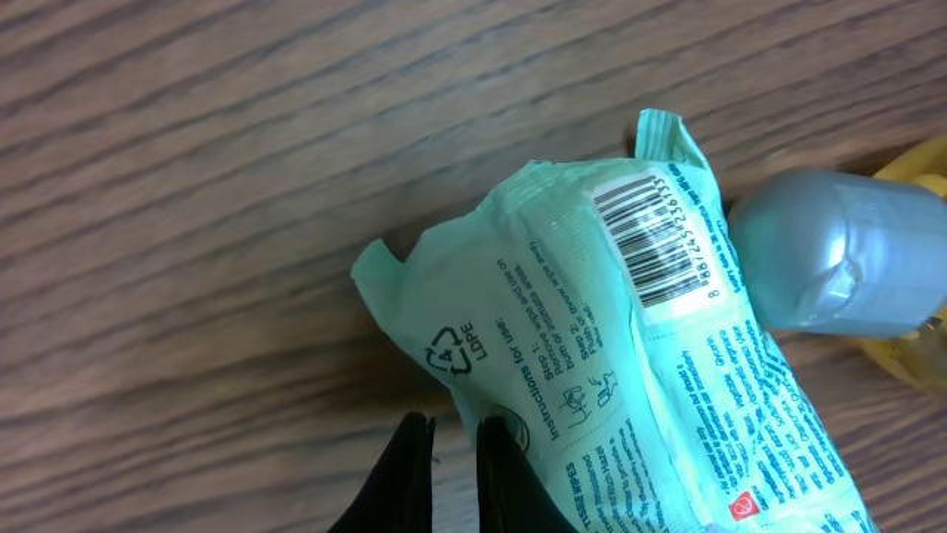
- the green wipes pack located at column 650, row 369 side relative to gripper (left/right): right
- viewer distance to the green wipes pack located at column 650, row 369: 3.3 in
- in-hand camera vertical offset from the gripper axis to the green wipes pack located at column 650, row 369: up: 0.8 in
